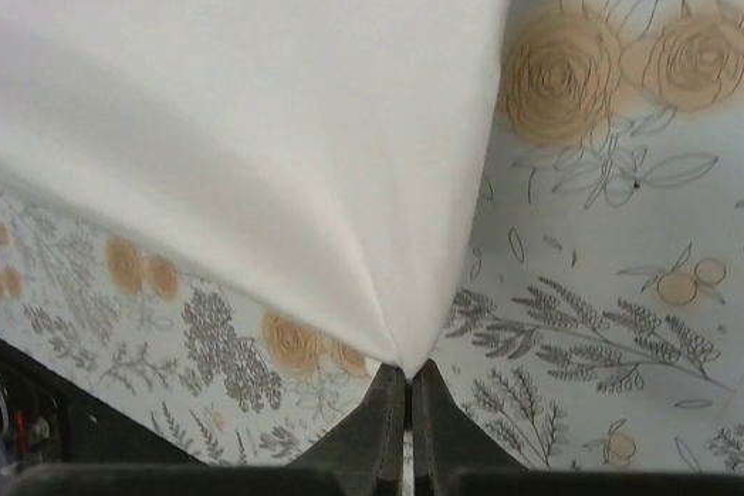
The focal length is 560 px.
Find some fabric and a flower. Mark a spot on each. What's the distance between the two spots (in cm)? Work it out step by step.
Fabric: at (271, 117), depth ≈ 18.8 cm
Flower: at (560, 73), depth ≈ 18.0 cm
Offset in the image plane ≈ 9.6 cm
Depth offset = 18.8 - 18.0 = 0.8 cm
Total distance = √(offset in the image plane² + depth offset²) = √(9.6² + 0.8²) = 9.6 cm
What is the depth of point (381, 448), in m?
0.09
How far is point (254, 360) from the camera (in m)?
0.30
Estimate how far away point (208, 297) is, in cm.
30.9
